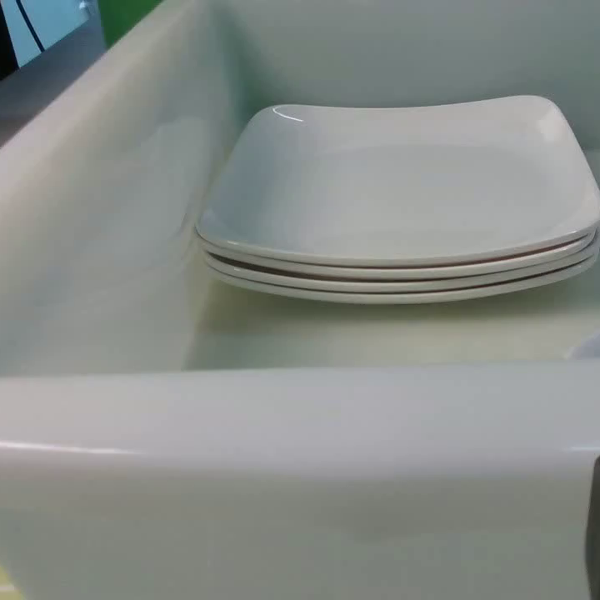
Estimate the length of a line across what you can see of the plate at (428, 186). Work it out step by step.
Physical size ≈ 23.3 cm
Opposite edges: (212, 191), (592, 176)
Size in pixels = sqrt((592 - 212)^2 + (191 - 176)^2) = 380 px
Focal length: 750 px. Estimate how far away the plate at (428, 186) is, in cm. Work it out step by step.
Distance from the camera = focal length * physical size / size in pixels = 750 * 23.3 / 380 = 46.0 cm
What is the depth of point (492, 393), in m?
0.157
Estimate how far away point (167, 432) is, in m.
0.152
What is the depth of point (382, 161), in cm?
53.7
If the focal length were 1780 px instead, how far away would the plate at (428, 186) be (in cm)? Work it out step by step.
Distance from the camera = focal length * physical size / size in pixels = 1780 * 23.3 / 380 = 109.1 cm
